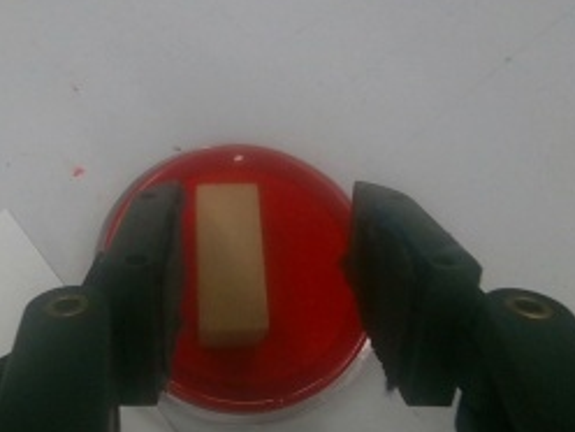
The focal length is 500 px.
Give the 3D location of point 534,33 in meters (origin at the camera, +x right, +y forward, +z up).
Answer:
(0.101, 0.219, 0.075)

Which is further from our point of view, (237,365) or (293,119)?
(293,119)

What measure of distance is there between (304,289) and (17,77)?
0.12 m

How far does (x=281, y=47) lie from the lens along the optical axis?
193mm

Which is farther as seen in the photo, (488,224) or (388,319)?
(488,224)

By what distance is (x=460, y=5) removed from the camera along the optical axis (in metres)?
0.22

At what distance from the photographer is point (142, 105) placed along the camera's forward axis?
0.17 m

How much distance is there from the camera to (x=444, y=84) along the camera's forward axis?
0.20 metres

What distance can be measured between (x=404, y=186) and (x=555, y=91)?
0.08 meters

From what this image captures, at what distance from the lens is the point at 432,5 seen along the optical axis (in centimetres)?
21.7

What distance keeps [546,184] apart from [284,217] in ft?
0.33

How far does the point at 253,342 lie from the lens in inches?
4.87

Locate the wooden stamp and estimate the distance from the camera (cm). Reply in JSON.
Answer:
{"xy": [233, 265], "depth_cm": 11.7}

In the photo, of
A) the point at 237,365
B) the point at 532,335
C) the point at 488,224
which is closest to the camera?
the point at 532,335

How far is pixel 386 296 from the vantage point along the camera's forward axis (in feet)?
0.29

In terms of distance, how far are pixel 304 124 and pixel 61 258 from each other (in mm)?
93

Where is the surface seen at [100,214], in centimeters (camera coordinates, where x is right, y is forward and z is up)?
(-5.8, 15.0, 0.0)

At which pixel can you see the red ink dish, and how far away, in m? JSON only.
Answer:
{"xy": [302, 314], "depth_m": 0.135}

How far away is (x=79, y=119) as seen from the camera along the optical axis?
0.16 m
